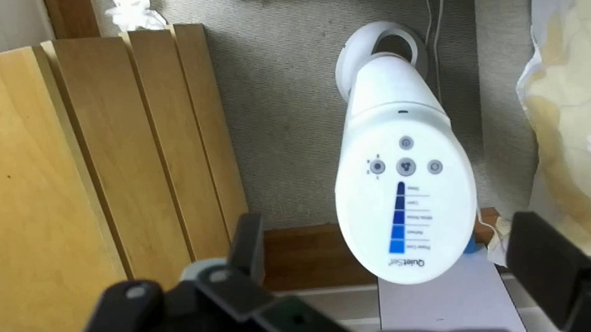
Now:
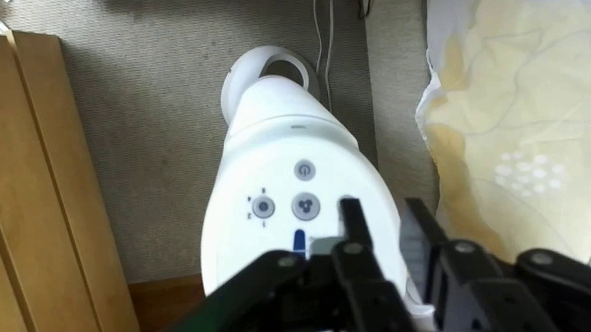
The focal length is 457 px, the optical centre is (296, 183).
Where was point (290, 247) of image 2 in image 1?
[394, 193]
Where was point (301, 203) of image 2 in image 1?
[403, 165]
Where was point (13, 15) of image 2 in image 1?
[167, 7]
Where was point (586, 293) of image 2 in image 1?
on the gripper
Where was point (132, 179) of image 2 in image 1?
[259, 143]
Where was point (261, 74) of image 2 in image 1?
[373, 50]
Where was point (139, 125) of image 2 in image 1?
[265, 97]
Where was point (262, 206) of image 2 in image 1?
[377, 166]
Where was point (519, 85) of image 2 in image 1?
out of view
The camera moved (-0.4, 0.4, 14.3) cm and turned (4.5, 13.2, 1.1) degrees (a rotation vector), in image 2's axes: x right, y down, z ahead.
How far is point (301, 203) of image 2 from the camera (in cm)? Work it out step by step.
Same point in image 1: (403, 165)
Lens distortion: small
Without the rotation = (403, 165) rotated by (-4.5, -13.2, -1.1) degrees = (296, 200)
Parallax in x = 296 − 301 = -5 px, too small to triangulate
Depth ≈ 26.0 cm
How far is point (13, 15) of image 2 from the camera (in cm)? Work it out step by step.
Same point in image 1: (167, 7)
Lens distortion: small
Without the rotation = (167, 7) rotated by (-4.5, -13.2, -1.1) degrees = (45, 36)
Parallax in x = 45 − 13 = 32 px
Pixels from centre = 45 − 296 = -251 px
Depth = (focal length × move right − pixels from centre × move ahead) ÷ parallax = (457 × (-0.4) − (-251) × 14.3) ÷ 32 = (-182.8 − (-3589.3)) ÷ 32 = 3406.5 ÷ 32 = 106.5 cm
